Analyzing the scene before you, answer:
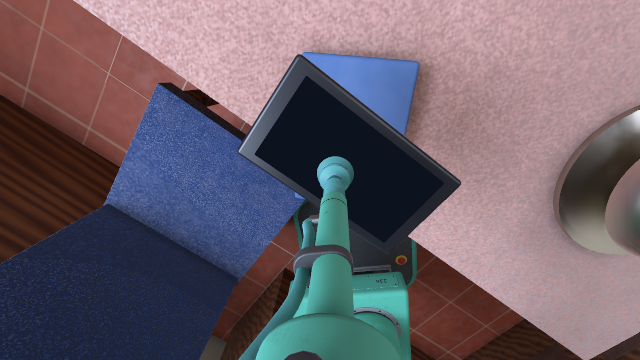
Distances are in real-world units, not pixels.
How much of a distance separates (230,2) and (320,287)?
39.8cm

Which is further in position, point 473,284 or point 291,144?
point 473,284

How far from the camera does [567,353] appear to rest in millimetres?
1296

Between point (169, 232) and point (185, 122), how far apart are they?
0.380m

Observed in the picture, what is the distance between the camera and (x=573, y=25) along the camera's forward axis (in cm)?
34.0

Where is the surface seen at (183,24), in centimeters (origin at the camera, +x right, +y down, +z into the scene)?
(-19.1, -21.8, 36.6)

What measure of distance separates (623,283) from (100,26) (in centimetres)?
179.6

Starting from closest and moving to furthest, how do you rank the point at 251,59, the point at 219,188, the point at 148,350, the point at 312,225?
the point at 312,225 < the point at 251,59 < the point at 148,350 < the point at 219,188

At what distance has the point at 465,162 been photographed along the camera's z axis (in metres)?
0.416

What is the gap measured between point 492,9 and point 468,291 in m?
1.562

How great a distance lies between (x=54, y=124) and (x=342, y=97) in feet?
5.512

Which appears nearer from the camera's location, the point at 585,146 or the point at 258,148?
the point at 258,148

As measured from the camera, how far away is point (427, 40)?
0.356 metres

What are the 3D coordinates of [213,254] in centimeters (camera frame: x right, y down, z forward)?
(-35.9, 25.1, 88.0)

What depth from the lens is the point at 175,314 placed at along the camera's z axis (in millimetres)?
698

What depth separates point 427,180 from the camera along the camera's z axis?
230 millimetres

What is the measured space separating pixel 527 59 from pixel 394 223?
317 millimetres

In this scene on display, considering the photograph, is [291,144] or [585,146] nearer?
[291,144]

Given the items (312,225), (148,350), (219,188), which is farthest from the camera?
(219,188)

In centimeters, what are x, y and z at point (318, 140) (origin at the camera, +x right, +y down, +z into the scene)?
(-0.1, -3.3, 22.1)

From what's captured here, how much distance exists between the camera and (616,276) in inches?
18.88

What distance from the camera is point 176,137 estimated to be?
733 mm

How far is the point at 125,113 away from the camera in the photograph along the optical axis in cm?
121.7
